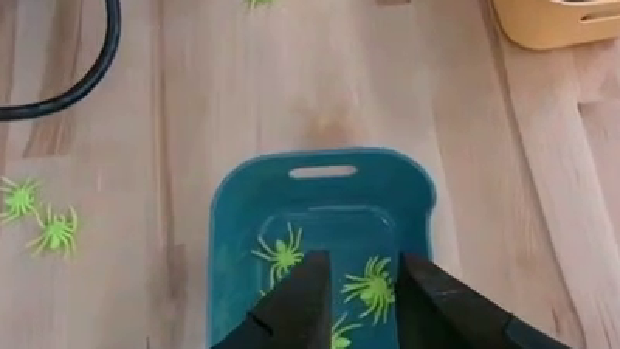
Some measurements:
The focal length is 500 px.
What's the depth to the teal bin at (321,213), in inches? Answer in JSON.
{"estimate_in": 11.1}
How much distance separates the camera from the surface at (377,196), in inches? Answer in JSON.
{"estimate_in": 10.5}
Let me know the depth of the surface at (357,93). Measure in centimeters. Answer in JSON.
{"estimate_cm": 31.2}
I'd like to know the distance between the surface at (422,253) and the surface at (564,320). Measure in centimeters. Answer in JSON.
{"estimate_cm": 8.9}
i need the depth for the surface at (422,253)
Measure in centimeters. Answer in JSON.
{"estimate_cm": 24.8}
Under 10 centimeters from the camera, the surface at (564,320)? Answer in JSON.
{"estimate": false}
